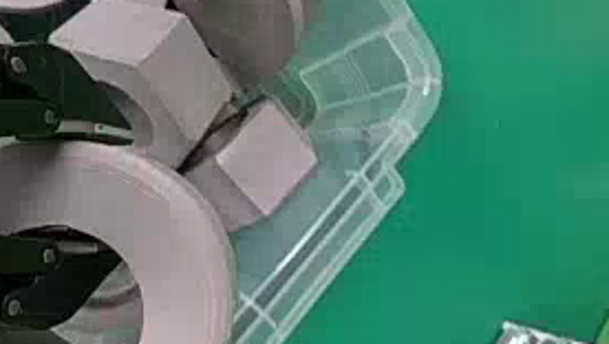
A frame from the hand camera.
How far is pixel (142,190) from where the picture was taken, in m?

0.134 m

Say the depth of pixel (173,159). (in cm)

26.9 cm

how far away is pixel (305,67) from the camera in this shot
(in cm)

37.7 cm

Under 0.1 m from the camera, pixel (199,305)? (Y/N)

N

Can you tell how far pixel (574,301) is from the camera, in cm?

56.4 cm

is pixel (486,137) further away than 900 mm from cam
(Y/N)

N

